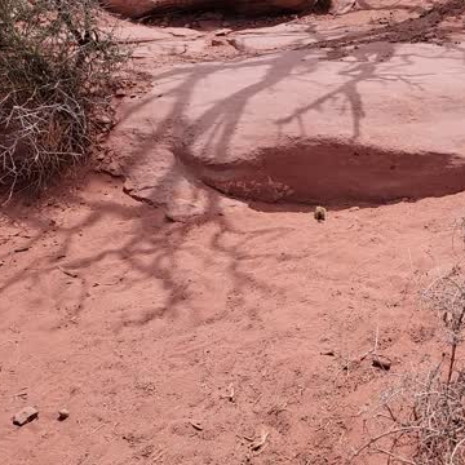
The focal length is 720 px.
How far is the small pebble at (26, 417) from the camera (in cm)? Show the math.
Opposite edges: (13, 424), (36, 408)
Actual span ≈ 11.1 cm
Span in pixels = √((36 - 13)² + (424 - 408)²) = 28 px
Distance = focal length × actual span / span in pixels = 720 × 11.1 / 28 = 285.4 cm
